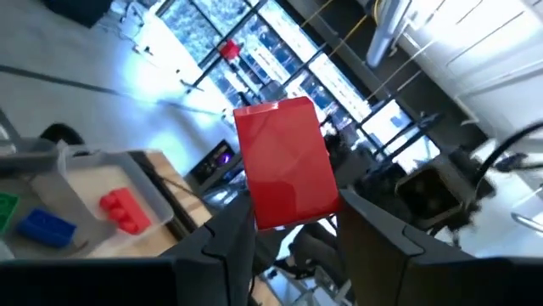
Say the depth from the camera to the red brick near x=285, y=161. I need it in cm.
9.9

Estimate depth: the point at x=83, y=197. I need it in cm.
50.6

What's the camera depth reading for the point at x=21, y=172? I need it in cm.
44.3

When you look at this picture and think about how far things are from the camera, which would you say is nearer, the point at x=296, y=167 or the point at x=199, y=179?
point at x=296, y=167

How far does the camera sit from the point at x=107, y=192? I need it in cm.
55.9

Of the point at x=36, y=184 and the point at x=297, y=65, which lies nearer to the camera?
point at x=36, y=184

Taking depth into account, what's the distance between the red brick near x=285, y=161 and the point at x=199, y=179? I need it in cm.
259.8

